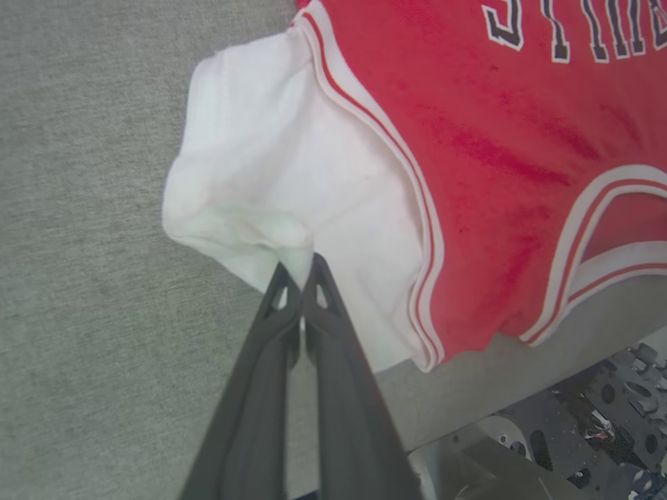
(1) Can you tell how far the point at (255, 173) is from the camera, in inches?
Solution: 5.6
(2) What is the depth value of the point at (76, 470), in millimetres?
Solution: 127
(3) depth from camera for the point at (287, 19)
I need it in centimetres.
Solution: 14.6
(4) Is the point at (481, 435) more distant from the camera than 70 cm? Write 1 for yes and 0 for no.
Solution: 0
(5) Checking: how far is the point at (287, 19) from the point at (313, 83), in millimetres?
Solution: 32
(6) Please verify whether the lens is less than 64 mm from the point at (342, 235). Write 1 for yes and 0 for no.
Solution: 0
